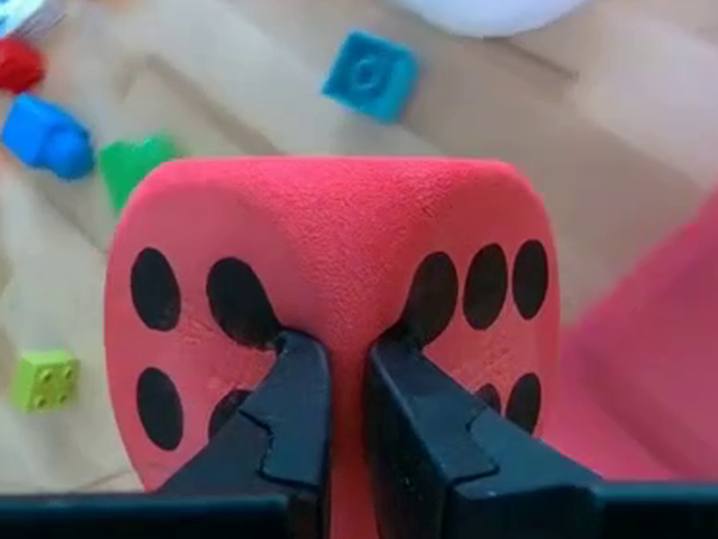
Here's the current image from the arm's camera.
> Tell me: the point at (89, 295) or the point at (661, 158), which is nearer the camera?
point at (661, 158)
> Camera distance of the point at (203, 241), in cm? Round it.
11
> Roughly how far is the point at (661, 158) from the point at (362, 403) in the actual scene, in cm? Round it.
21
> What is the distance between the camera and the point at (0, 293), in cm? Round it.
42
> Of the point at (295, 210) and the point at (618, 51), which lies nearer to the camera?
point at (295, 210)
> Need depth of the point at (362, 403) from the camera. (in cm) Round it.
10
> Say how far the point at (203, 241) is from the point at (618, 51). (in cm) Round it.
22
